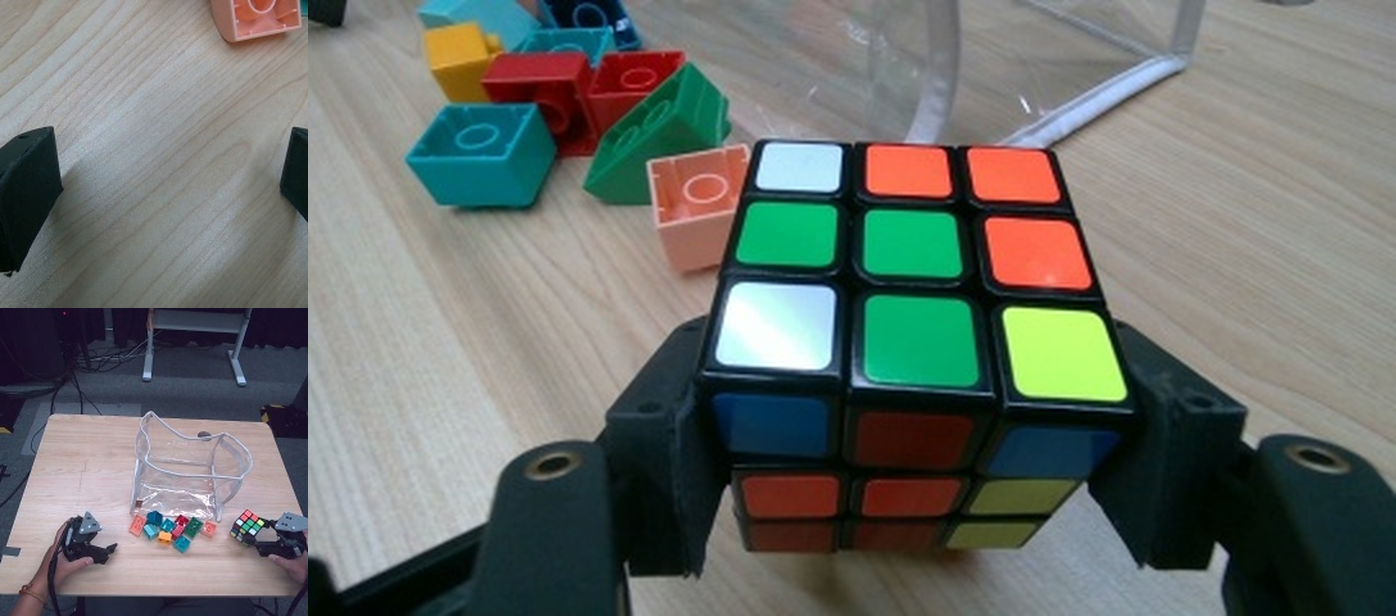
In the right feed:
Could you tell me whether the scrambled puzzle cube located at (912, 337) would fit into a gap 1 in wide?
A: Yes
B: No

B

